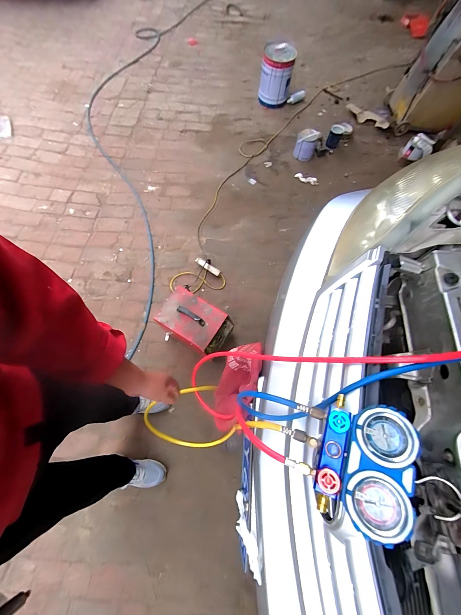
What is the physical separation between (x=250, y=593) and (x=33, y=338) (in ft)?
4.420

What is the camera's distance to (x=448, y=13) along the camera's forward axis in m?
1.518

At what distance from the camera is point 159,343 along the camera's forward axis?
1.451 m

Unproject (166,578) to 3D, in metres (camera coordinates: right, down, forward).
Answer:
(-0.275, 1.156, 1.057)

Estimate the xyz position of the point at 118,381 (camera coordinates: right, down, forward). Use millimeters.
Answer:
(-240, 159, 532)

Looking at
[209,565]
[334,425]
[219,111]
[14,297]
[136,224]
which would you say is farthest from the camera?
[219,111]

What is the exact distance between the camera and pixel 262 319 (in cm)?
146.0

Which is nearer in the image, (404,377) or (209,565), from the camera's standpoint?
(404,377)

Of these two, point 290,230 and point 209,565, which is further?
point 290,230

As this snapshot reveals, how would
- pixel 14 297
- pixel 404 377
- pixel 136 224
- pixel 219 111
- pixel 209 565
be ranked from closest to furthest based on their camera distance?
pixel 14 297 → pixel 404 377 → pixel 209 565 → pixel 136 224 → pixel 219 111

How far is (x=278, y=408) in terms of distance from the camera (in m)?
0.543

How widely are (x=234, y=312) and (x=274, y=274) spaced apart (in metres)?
0.377

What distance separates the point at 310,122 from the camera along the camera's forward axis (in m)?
2.251

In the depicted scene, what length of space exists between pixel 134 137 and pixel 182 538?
2.564 m

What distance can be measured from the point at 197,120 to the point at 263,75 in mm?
651

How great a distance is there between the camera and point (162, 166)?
188.4cm

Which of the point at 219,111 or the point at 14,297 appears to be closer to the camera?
the point at 14,297

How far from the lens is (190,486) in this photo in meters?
1.182

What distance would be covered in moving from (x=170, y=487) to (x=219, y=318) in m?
0.842

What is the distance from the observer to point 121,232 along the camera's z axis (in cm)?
167.4

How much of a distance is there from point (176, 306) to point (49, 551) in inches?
47.47

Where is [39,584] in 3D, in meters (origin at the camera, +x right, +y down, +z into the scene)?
(-0.807, 1.170, 1.047)

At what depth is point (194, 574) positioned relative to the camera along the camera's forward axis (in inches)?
41.43
